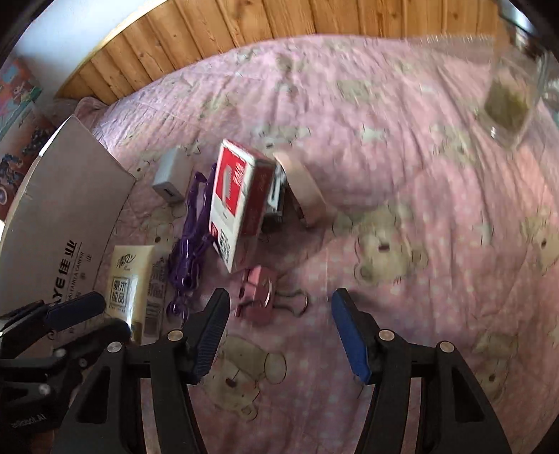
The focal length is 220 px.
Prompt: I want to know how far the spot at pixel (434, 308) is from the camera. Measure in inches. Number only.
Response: 4

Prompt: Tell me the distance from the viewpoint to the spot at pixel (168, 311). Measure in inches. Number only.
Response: 5

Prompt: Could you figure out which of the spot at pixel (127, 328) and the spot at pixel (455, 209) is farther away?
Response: spot at pixel (455, 209)

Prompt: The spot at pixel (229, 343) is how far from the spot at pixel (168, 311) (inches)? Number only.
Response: 2

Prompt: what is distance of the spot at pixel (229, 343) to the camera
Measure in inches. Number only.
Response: 5

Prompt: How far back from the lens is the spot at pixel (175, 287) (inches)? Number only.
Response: 5

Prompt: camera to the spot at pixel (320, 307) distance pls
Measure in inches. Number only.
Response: 5

